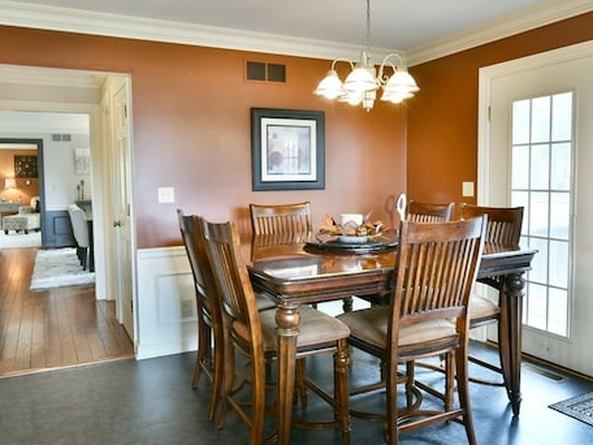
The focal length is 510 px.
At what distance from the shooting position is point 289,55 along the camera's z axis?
4.16m

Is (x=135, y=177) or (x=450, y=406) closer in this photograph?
(x=450, y=406)

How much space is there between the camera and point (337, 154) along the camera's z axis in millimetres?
4434

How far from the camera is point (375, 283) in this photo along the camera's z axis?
229 cm

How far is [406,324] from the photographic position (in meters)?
2.24

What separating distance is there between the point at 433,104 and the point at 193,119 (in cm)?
204

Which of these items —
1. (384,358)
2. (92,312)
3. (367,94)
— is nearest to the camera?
(384,358)

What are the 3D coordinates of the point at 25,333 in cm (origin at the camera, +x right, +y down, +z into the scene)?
(-226, 93, 436)

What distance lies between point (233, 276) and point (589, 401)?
2.19 meters

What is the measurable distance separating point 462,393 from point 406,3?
237 centimetres

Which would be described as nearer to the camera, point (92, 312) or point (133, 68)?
point (133, 68)

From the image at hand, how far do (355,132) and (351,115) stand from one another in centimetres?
15

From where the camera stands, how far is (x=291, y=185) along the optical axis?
13.9 feet

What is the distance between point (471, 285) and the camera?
2.33 metres

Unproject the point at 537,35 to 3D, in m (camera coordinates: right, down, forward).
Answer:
(1.65, -1.27, 3.44)

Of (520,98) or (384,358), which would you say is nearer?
(384,358)

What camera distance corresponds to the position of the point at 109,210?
525 cm

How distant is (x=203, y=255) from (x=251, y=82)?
1851mm

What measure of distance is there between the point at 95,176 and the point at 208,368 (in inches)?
119

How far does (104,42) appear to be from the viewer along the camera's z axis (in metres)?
3.55

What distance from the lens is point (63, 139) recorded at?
10138 mm

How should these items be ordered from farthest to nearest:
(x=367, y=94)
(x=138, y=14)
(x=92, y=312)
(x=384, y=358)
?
(x=92, y=312) > (x=138, y=14) > (x=367, y=94) > (x=384, y=358)

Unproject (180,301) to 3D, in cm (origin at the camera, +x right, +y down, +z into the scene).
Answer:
(-88, 59, 390)
